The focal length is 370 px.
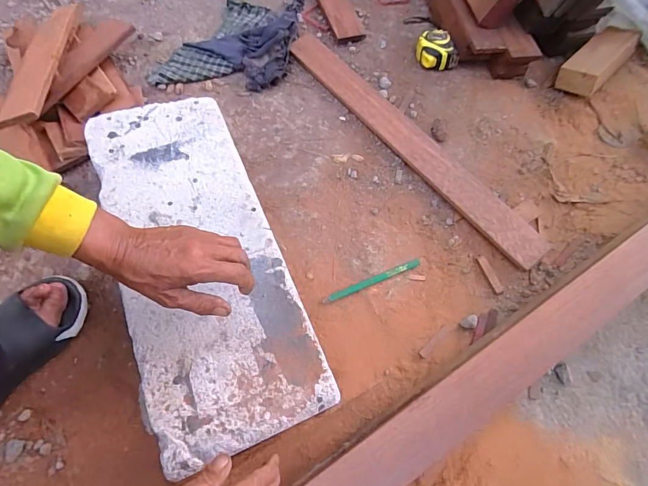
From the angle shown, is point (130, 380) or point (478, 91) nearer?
point (130, 380)

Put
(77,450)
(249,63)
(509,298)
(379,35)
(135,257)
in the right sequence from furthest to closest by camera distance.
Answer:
(379,35)
(249,63)
(509,298)
(77,450)
(135,257)

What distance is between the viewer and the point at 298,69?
2.492ft

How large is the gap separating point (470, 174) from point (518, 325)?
0.927 feet

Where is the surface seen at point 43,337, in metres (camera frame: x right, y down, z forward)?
(-0.370, 0.125, 0.495)

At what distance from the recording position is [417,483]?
456mm

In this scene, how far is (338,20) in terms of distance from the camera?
79.8cm

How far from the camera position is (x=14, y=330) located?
0.482 meters

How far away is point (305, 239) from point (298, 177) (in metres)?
0.120

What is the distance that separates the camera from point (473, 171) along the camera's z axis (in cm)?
67.9

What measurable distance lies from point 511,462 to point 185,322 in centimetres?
44.6

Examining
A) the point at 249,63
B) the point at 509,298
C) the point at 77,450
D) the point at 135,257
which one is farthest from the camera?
the point at 249,63

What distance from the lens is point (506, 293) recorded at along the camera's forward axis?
591 millimetres

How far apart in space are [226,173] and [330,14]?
1.670 feet

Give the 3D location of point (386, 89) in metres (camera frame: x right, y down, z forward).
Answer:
(0.125, -0.306, 0.747)

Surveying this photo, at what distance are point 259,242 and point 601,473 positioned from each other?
53.1cm

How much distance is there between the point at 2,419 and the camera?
1.616 feet

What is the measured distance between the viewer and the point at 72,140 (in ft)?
2.029

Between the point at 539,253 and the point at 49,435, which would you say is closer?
the point at 49,435

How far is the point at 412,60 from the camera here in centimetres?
79.0

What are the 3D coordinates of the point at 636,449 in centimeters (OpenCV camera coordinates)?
(41.4, 27.3, 49.6)

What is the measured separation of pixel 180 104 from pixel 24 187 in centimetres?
34.0

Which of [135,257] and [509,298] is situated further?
[509,298]
